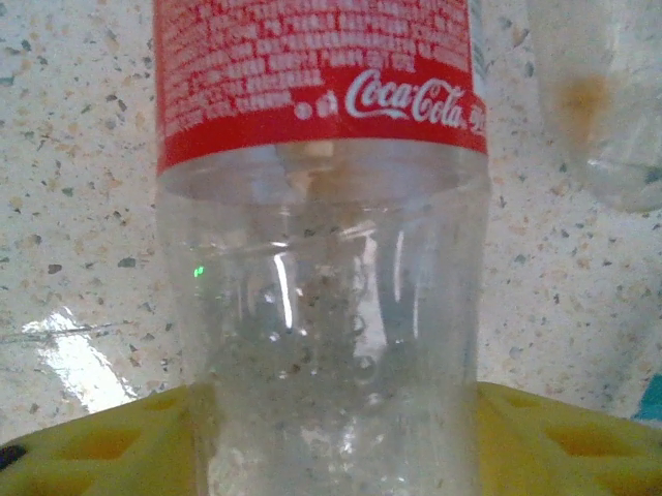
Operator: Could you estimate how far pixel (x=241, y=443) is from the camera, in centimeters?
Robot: approx. 11.9 centimeters
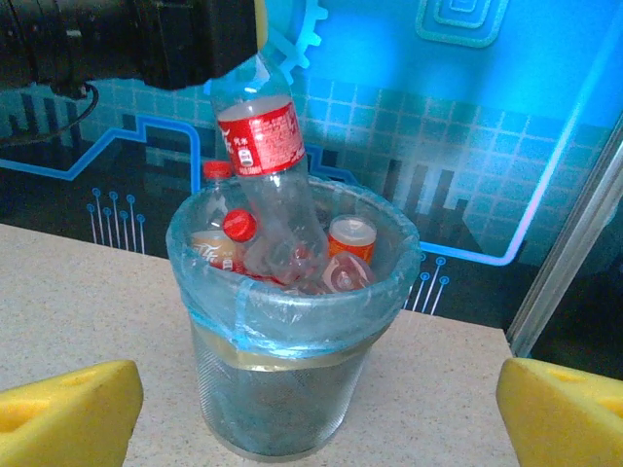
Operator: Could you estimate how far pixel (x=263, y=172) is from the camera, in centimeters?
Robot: approx. 29.8 centimeters
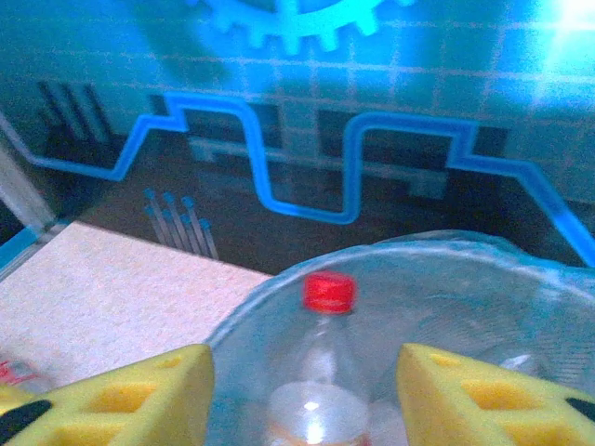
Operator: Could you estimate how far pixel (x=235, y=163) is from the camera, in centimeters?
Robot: approx. 45.2 centimeters
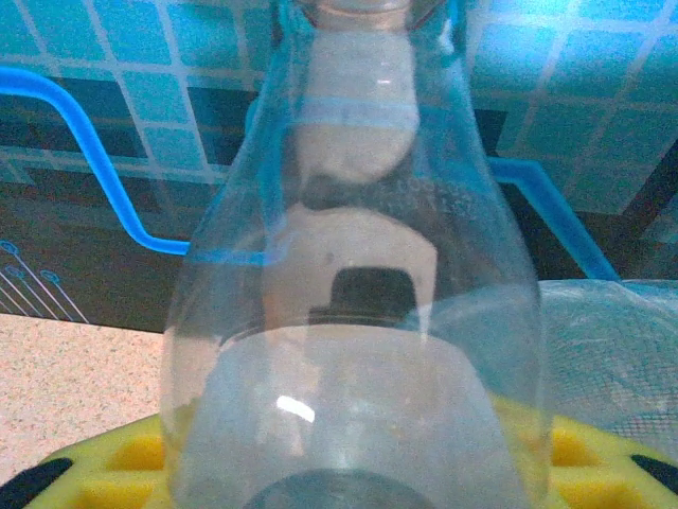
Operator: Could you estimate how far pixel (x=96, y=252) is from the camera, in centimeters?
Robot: approx. 35.9 centimeters
